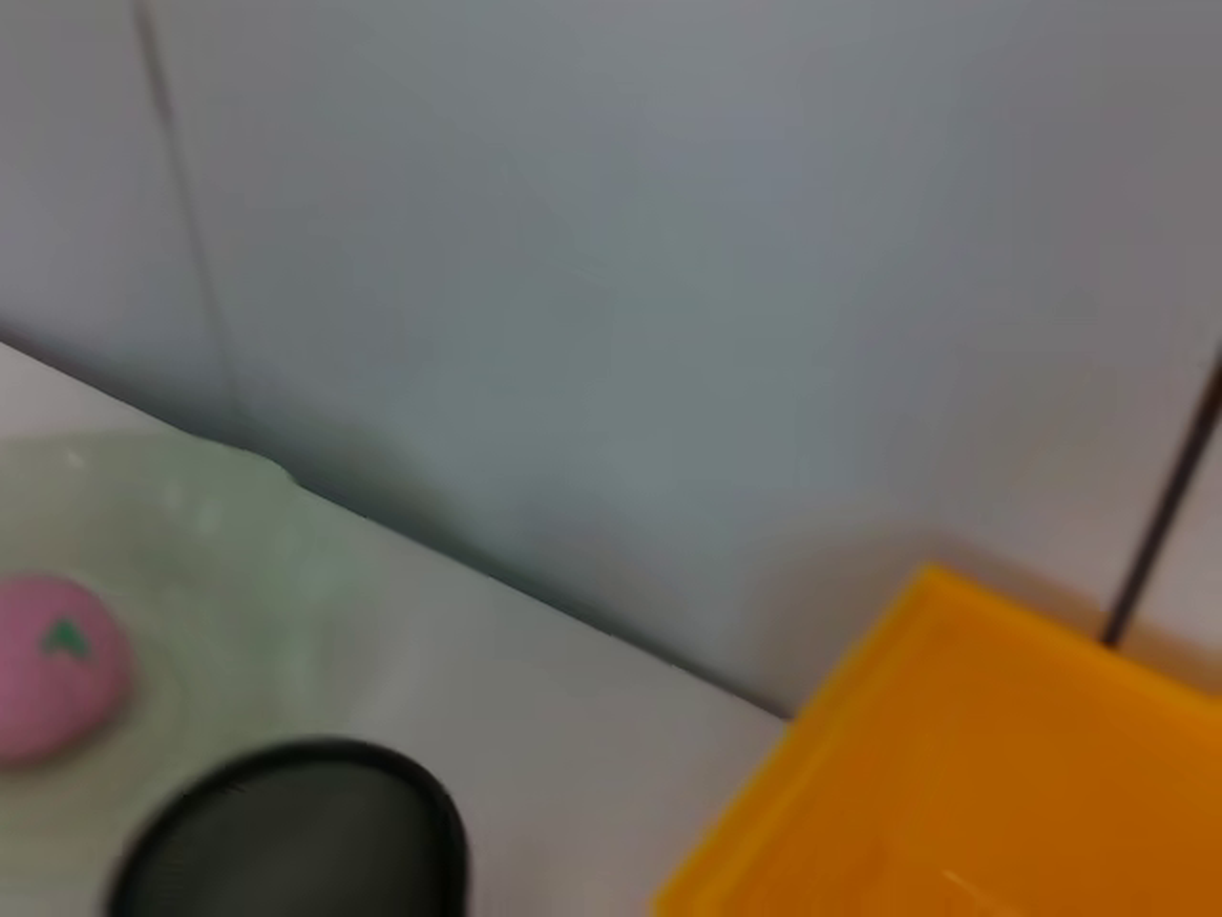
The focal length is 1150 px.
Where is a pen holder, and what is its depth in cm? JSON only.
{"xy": [296, 831], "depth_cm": 29.2}
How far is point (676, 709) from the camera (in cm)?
43.5
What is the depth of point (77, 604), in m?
0.404
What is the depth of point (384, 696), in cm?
43.7
